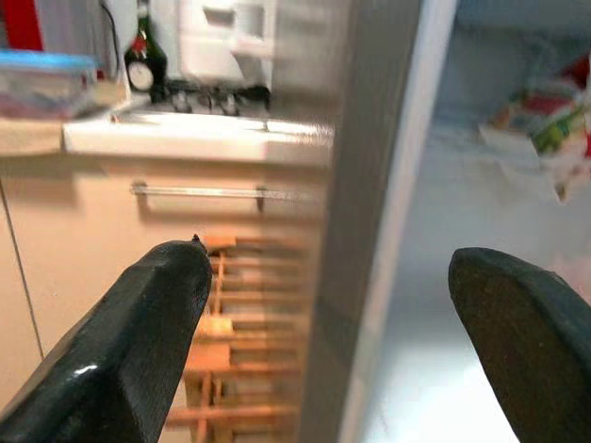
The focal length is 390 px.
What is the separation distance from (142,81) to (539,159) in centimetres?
85.9

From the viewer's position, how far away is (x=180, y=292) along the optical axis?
0.262ft

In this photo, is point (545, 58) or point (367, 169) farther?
point (545, 58)

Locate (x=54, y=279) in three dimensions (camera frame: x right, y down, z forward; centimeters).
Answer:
(-39.1, 9.4, 62.1)

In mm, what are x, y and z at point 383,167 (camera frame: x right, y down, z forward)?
(33, -20, 144)

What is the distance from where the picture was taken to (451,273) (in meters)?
0.100

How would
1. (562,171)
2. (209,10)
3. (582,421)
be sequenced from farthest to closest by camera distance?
(209,10) > (562,171) > (582,421)

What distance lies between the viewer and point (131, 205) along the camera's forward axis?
23.06 inches

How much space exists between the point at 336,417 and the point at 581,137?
0.261 meters

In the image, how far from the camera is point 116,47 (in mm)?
934

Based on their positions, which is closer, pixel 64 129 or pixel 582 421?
pixel 582 421

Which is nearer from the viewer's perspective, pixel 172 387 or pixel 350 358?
pixel 172 387

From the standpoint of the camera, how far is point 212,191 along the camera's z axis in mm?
588

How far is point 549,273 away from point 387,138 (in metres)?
0.079

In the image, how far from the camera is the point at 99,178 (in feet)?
1.844

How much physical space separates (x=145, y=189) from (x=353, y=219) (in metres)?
0.488

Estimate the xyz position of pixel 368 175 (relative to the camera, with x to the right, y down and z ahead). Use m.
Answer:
(0.027, -0.017, 0.144)

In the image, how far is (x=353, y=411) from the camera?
197 millimetres

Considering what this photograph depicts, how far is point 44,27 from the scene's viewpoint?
73.3 centimetres

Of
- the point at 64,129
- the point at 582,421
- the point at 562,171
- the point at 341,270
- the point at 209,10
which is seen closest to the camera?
the point at 582,421

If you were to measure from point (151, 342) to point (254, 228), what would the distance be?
565 millimetres

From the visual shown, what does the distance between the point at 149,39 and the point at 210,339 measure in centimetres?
76.7

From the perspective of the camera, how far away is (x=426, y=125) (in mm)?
137
